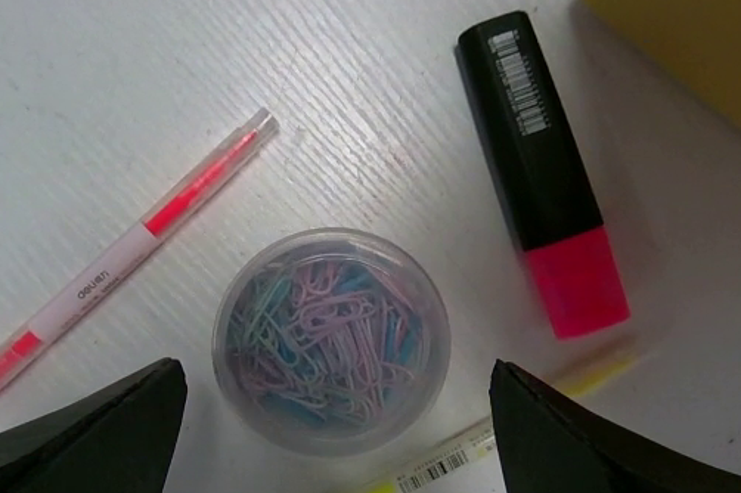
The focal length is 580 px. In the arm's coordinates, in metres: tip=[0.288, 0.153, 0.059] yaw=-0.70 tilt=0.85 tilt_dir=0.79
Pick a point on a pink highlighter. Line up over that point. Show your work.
Pink highlighter: pixel (532, 154)
Going straight down, the gripper lands at: (335, 372)
Offset right in the picture ≈ 0.062 m
Offset up in the picture ≈ 0.065 m
Picture right, in the arm's axes = (cos(yaw), sin(yaw)) = (cos(-0.70), sin(-0.70)) = (0.765, -0.644)
Picture up, in the arm's axes = (-sin(yaw), cos(yaw)) = (0.644, 0.765)
Move = offset right * picture right + offset up * picture up = 0.062 * (0.765, -0.644) + 0.065 * (0.644, 0.765) = (0.089, 0.010) m
Goal = tip + move = (0.288, 0.153) + (0.089, 0.010) = (0.377, 0.163) m
Length of the move = sqrt(0.089^2 + 0.010^2) = 0.090 m
Lined up already (within 0.02 m)? 0.090 >= 0.02, so no
